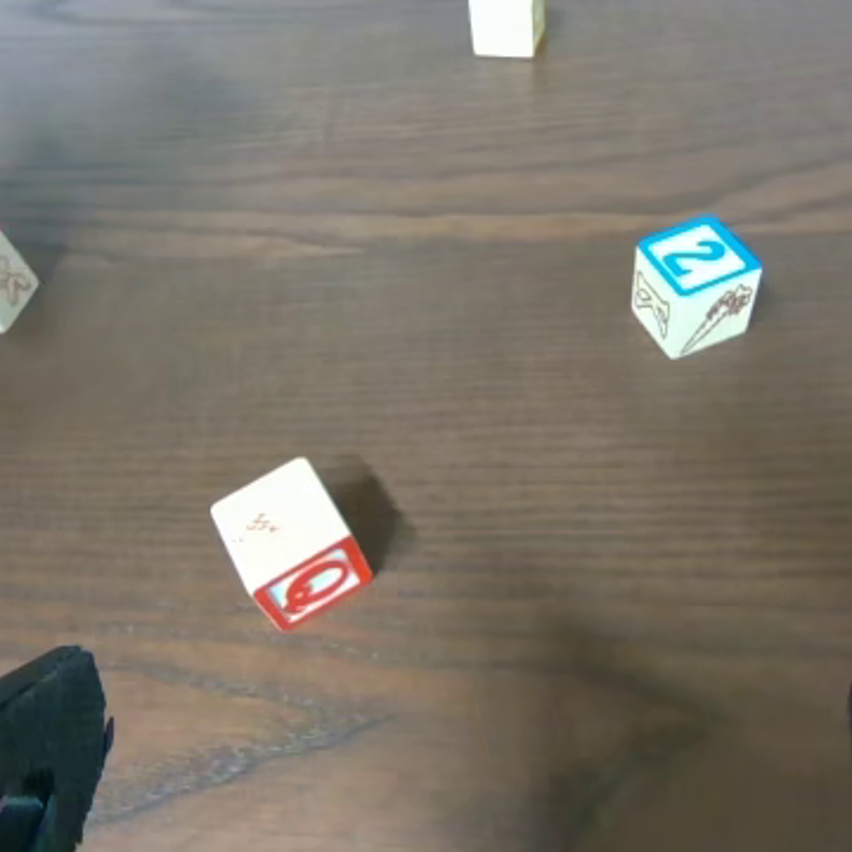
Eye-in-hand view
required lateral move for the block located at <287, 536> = Left
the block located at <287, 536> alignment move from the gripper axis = Left by 0.05 m / down by 0.04 m
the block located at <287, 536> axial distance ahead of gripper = 0.10 m
